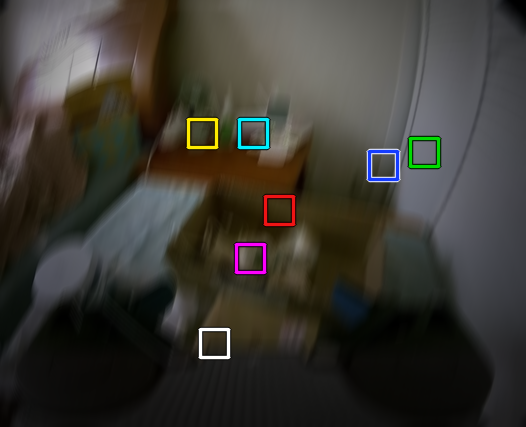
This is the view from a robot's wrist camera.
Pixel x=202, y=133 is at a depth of 71.3cm.
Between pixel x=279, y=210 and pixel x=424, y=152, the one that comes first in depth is pixel x=279, y=210.
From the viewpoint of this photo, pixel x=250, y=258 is 25.6cm away.
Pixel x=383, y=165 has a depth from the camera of 79.1cm.
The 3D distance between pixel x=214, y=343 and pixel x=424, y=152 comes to 63.6cm.
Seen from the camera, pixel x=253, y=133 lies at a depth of 74.3cm.
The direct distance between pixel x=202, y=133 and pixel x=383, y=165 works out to 64.5cm.
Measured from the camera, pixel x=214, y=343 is 17.5cm away.
